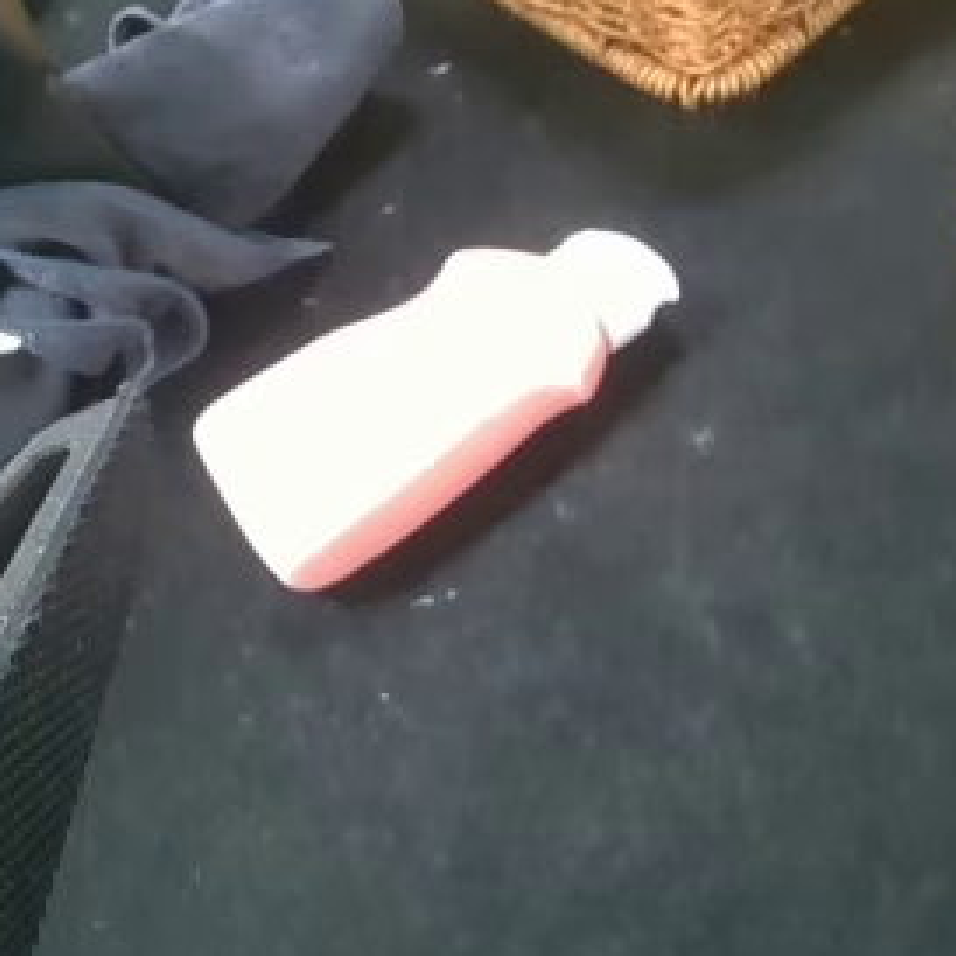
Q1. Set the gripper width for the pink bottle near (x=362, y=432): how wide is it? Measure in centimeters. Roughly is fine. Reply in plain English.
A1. I'd estimate 4 centimetres.

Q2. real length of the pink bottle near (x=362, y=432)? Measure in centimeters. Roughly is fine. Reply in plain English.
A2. 12 centimetres or so.

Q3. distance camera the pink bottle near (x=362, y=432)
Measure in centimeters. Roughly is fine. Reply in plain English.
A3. The pink bottle near (x=362, y=432) sits about 26 centimetres away.

